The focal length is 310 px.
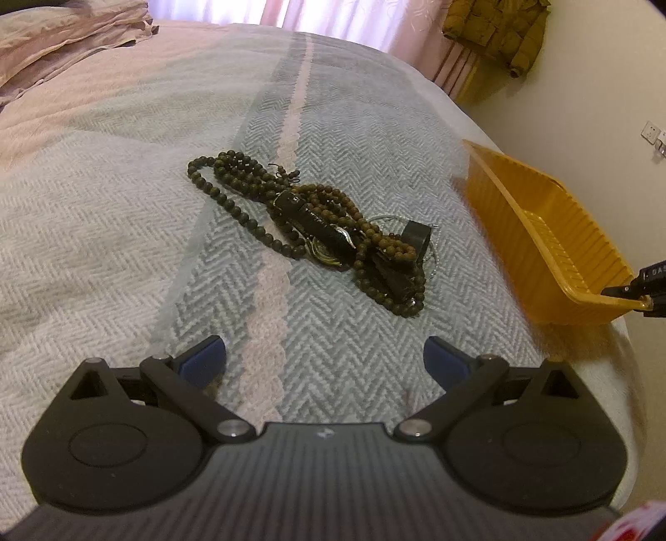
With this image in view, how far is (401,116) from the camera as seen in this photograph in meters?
0.548

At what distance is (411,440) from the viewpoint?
0.184ft

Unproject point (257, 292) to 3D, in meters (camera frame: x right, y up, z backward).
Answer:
(-0.042, -0.019, -0.191)

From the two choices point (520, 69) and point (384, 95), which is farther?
point (520, 69)

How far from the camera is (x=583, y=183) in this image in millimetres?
1053

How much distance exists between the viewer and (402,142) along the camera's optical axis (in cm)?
45.2

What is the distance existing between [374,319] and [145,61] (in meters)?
0.657

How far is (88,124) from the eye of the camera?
259mm

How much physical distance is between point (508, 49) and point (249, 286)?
6.648 ft

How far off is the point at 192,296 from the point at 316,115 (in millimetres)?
361

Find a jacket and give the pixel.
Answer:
(495, 29)

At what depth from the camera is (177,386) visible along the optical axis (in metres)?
0.075

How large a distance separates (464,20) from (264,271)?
6.414 ft

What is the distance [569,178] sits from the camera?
1134 millimetres

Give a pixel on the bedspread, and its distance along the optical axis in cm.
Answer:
(104, 217), 18.0 cm

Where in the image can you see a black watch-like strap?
[312,220]

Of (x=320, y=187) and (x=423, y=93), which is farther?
(x=423, y=93)

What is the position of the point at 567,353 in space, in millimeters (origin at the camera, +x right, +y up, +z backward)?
(245, -91, -228)

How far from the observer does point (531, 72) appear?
50.88 inches

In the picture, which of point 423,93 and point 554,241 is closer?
point 554,241
